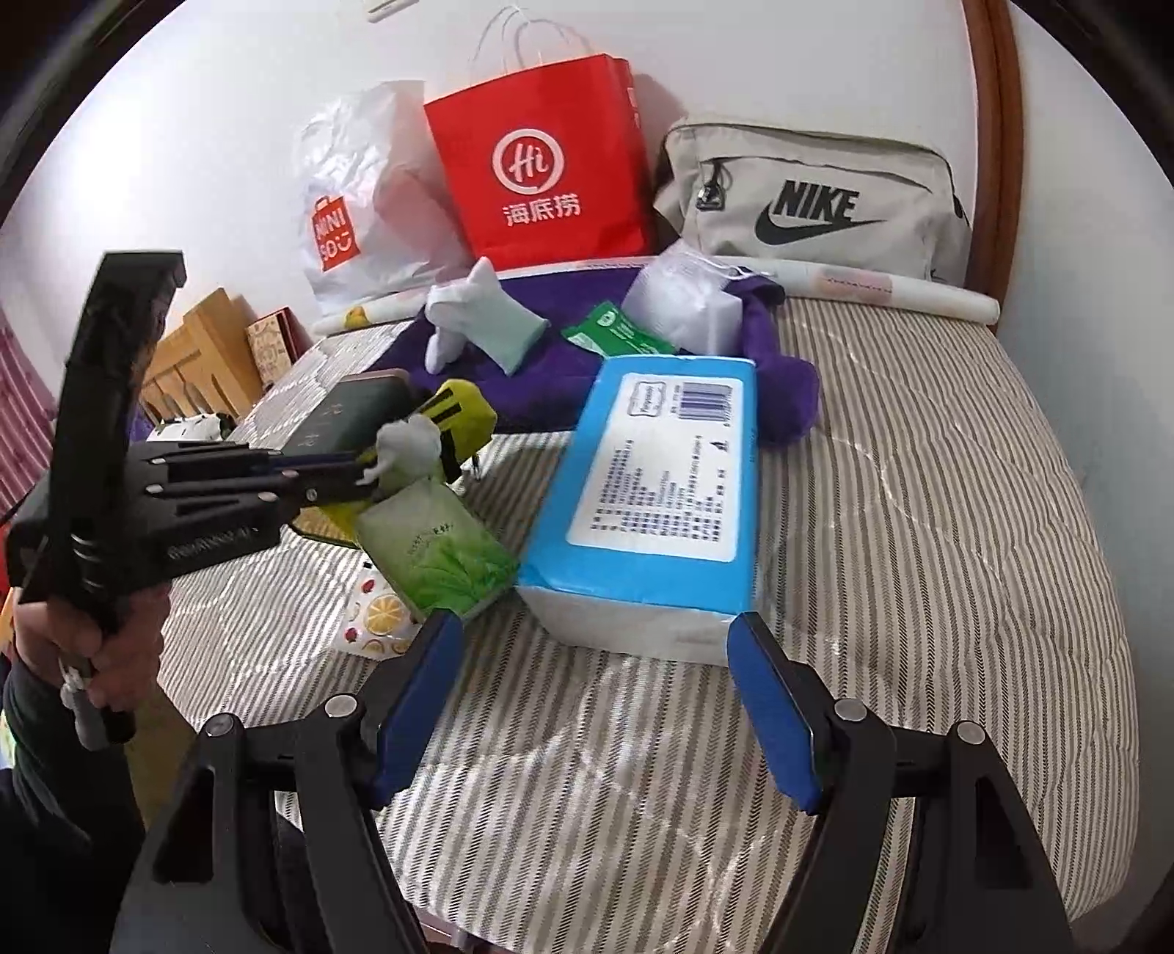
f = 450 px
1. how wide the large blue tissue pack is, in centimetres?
8.7 cm
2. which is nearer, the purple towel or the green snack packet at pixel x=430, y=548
the green snack packet
